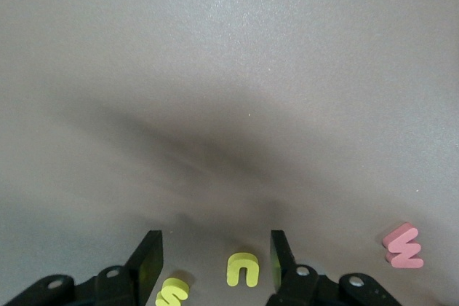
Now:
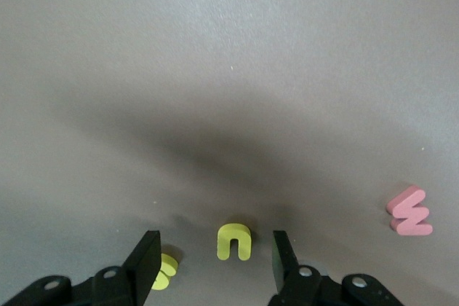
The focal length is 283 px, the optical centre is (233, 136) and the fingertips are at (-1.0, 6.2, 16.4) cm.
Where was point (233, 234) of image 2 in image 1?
[242, 263]
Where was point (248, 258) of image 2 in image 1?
[255, 284]
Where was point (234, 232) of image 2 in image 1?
[243, 261]
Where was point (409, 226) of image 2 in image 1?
[403, 259]
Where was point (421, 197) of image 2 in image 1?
[414, 234]
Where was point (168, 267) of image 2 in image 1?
[180, 291]
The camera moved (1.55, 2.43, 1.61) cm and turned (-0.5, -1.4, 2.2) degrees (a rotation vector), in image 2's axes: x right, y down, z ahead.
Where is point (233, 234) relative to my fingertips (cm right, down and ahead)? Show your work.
In image 1: (242, 263)
Lens distortion: small
Without the rotation = (242, 263) rotated by (0.5, 1.4, -2.2) degrees = (254, 260)
Disparity in y = 260 - 234 = 26 px
Pixels from centre = 260 - 136 = 124 px
Depth = (focal length * move down - pixels from centre * move ahead) / disparity = (283 * 2.43 - 124 * 1.61) / 26 = (687.69 - 199.64) / 26 = 488.05 / 26 = 18.8 cm
Right of the camera = (x - centre x) * depth / focal length = (233 - 233) * 18.8 / 283 = 0.0 cm
Down from the camera = (y - centre y) * depth / focal length = (234 - 136) * 18.8 / 283 = 6.5 cm
Offset = (right, down, depth) - fingertips = (0.0, 6.5, 18.8) - (-1.0, 6.2, 16.4) = (1.0, 0.3, 2.4) cm
Between the fingers? no
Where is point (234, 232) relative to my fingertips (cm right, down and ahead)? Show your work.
In image 1: (243, 261)
Lens distortion: small
Without the rotation = (243, 261) rotated by (0.5, 1.4, -2.2) degrees = (255, 258)
Disparity in y = 258 - 232 = 26 px
Pixels from centre = 258 - 136 = 122 px
Depth = (focal length * move down - pixels from centre * move ahead) / disparity = (283 * 2.43 - 122 * 1.61) / 26 = (687.69 - 196.42) / 26 = 491.27 / 26 = 18.9 cm
Right of the camera = (x - centre x) * depth / focal length = (234 - 233) * 18.9 / 283 = 0.1 cm
Down from the camera = (y - centre y) * depth / focal length = (232 - 136) * 18.9 / 283 = 6.4 cm
Offset = (right, down, depth) - fingertips = (0.1, 6.4, 18.9) - (-1.0, 6.2, 16.4) = (1.1, 0.2, 2.5) cm
Between the fingers? no
